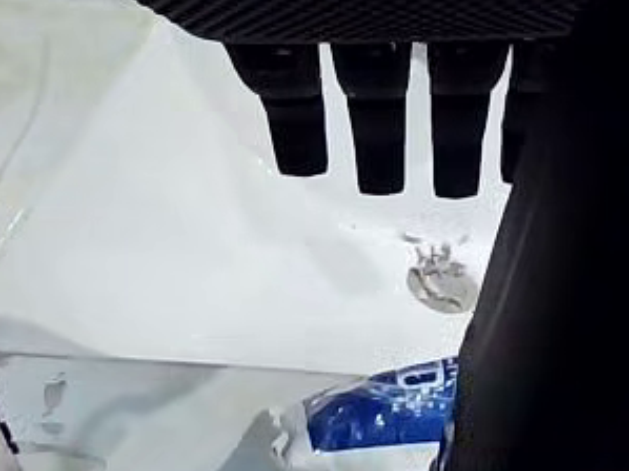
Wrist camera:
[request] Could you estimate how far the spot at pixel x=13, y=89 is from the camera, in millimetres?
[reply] 400
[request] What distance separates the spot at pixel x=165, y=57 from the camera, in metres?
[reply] 0.474
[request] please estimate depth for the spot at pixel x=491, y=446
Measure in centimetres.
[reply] 6.5
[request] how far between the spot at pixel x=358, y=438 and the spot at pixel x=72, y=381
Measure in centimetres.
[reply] 10.0
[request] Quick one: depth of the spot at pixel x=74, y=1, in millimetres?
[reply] 523
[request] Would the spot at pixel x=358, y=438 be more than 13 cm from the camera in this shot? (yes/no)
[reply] Yes.
